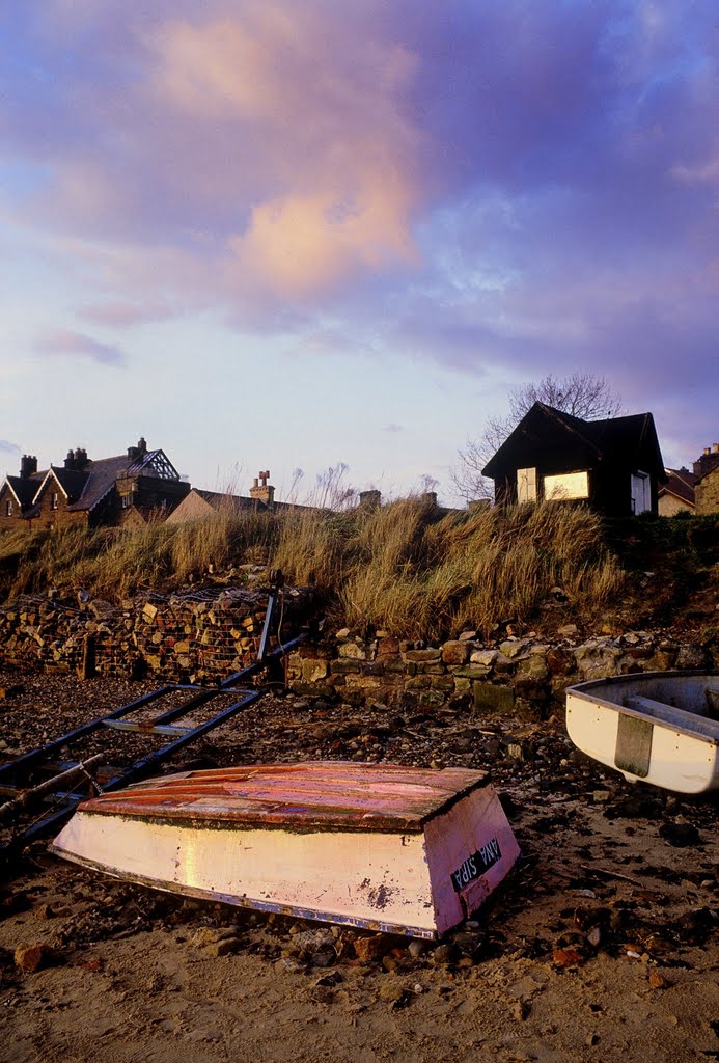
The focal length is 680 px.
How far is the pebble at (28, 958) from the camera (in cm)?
274.0
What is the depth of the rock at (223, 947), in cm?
285.7
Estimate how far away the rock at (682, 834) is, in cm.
392.8
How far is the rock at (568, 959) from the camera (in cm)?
265.2
